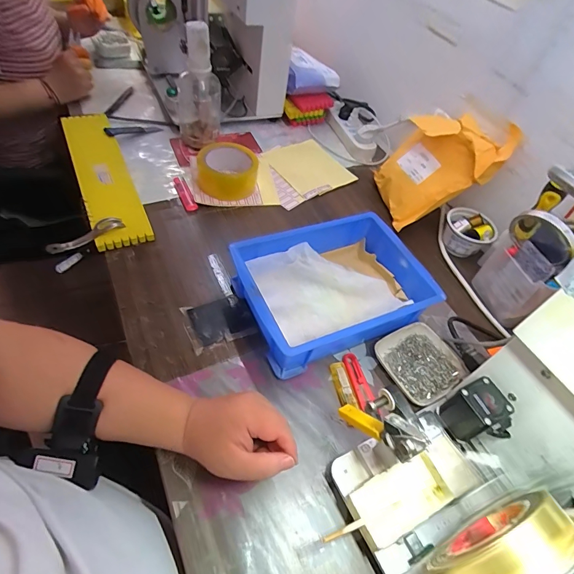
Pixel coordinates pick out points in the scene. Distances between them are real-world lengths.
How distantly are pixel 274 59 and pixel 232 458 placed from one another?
74.5 centimetres

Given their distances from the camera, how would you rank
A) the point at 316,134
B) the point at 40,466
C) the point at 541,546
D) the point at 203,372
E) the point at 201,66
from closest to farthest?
1. the point at 541,546
2. the point at 40,466
3. the point at 203,372
4. the point at 201,66
5. the point at 316,134

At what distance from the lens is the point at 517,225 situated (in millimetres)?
529

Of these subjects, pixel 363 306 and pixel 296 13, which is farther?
pixel 296 13

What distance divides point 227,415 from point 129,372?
0.365 ft

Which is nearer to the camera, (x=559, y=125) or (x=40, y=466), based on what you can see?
(x=40, y=466)

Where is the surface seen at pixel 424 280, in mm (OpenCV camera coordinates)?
(187, -9, 515)

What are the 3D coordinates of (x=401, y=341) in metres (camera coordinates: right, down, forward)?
(0.156, 0.074, 0.517)

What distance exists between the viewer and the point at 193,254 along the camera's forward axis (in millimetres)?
598

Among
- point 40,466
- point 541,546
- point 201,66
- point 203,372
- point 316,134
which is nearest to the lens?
point 541,546

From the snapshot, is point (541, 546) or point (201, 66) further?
point (201, 66)

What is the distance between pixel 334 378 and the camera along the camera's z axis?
0.481m

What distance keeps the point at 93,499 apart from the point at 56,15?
3.944 ft

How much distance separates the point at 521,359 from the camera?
0.358 meters

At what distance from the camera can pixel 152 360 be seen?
18.18 inches

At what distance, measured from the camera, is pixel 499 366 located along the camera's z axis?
37.9cm

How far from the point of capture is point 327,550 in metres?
0.366

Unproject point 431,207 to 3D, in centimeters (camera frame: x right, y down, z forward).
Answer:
(24.9, -13.8, 65.6)

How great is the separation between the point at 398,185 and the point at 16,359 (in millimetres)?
613

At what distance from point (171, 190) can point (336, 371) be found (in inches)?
16.93

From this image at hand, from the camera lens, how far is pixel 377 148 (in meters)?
0.811

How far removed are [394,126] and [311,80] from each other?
0.205 meters

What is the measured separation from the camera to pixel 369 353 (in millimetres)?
518
